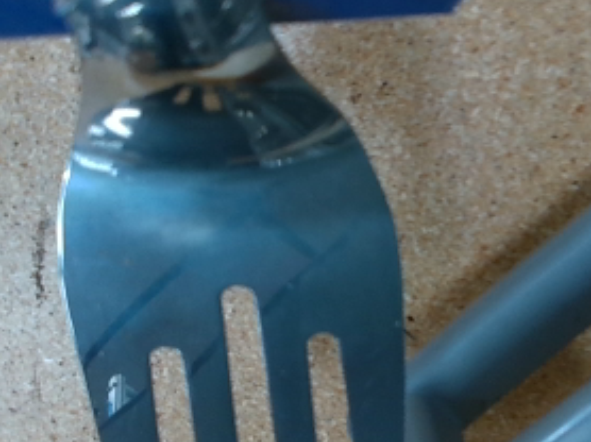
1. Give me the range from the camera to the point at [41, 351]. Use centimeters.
About 19.3cm.
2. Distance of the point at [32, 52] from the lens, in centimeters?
About 16.6cm.
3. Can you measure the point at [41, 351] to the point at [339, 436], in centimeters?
About 9.0cm.
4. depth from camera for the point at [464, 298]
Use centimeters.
About 17.4cm.
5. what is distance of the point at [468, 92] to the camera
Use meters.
About 0.157m.
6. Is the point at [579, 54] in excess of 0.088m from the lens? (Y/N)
Y.
